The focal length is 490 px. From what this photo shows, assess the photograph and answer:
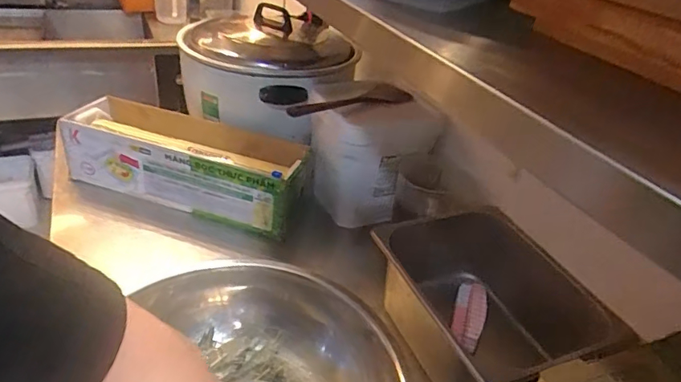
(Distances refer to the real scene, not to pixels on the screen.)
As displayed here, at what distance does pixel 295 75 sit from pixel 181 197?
350mm

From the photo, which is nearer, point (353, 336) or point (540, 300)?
point (353, 336)

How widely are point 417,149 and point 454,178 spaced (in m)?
0.100

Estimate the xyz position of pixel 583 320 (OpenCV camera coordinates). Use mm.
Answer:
(428, 228, 869)

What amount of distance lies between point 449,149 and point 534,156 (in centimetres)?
16.8

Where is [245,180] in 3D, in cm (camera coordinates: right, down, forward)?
(-18.1, -2.1, 94.0)

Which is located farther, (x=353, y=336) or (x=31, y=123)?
(x=31, y=123)

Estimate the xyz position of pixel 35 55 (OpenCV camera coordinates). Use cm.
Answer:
(-111.4, -49.5, 180.5)

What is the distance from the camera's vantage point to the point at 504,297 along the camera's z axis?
3.002ft

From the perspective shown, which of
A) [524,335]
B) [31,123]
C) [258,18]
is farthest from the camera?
[31,123]

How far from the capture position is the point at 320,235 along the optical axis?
3.106 feet

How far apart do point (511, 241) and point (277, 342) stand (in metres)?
0.430

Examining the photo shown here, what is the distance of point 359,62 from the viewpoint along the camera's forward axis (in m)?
1.204

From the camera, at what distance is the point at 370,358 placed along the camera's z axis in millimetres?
688

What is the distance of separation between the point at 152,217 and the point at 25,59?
117.1cm

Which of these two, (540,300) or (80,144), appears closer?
(540,300)

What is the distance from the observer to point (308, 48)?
119.7cm

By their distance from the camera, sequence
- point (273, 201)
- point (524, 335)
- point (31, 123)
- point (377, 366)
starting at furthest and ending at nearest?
1. point (31, 123)
2. point (273, 201)
3. point (524, 335)
4. point (377, 366)

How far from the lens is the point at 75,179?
1.067 m

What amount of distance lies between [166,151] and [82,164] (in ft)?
0.759

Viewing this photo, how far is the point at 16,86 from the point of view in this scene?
1.794 metres

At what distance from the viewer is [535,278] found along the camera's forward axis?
0.871m

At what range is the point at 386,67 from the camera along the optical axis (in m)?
1.184
